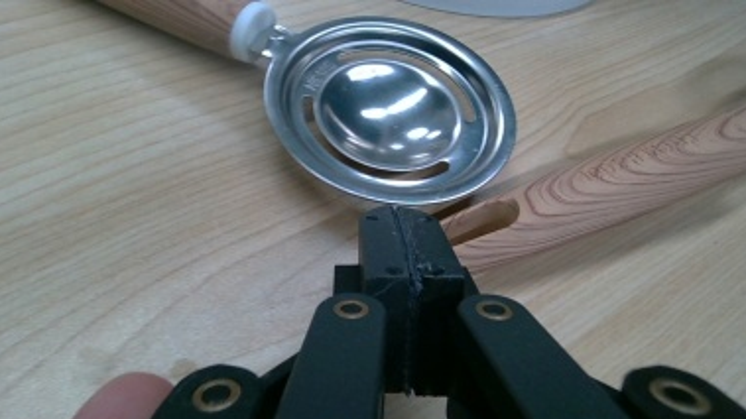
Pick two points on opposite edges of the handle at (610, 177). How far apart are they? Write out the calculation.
Real size ≈ 1.8 cm
Opposite edges: (602, 156), (625, 218)
Size in the image = √((625 - 602)² + (218 - 156)²) = 66 px
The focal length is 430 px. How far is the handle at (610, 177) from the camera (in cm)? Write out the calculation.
Depth = focal length · real size / size in the image = 430 · 1.8 / 66 = 11.7 cm
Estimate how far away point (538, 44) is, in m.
0.169
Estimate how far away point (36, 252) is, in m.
0.101
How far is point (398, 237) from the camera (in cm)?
8.4
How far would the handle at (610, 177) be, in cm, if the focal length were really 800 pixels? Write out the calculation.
Depth = focal length · real size / size in the image = 800 · 1.8 / 66 = 21.8 cm
